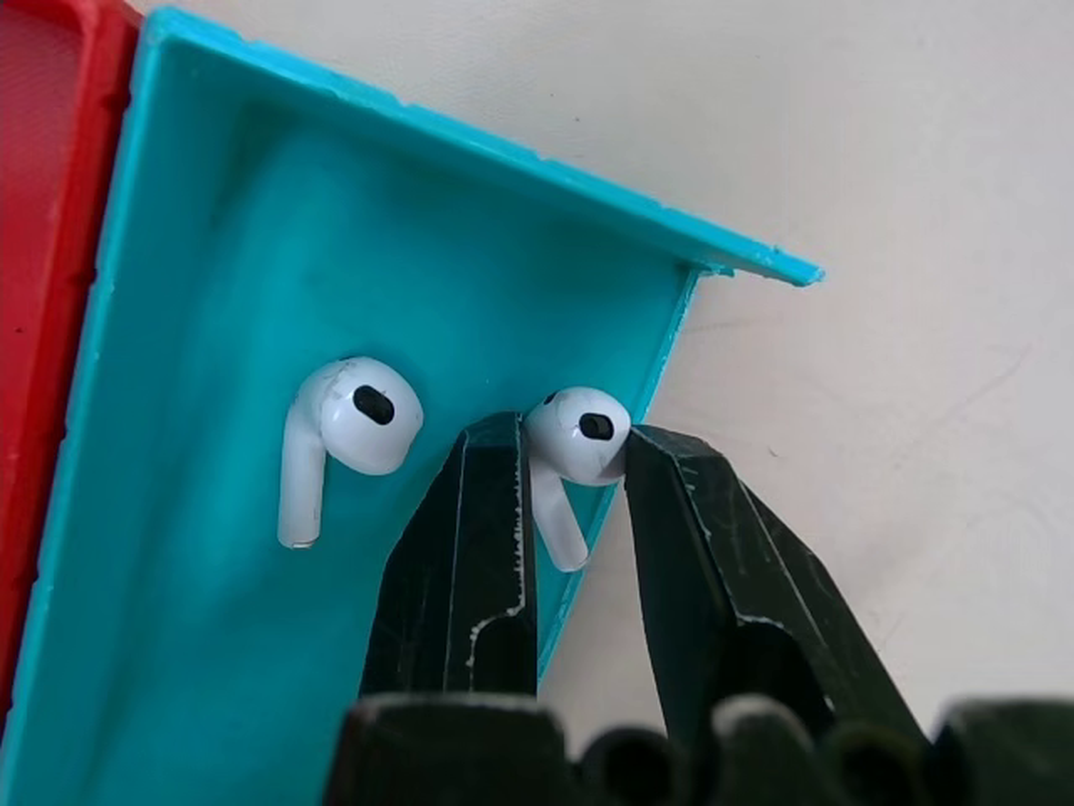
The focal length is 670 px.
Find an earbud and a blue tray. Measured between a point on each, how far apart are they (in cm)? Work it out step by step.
Earbud: pixel (356, 412), depth: about 9.3 cm
Blue tray: pixel (304, 219), depth: about 9.2 cm
Difference across the image: about 2.8 cm
Depth difference = 9.3 - 9.2 = 0.1 cm
Distance = sqrt(difference across the image^2 + depth difference^2) = sqrt(2.8^2 + 0.1^2) = 2.8 cm
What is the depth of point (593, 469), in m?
0.095
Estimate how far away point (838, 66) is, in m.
0.105
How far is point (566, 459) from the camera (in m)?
0.094
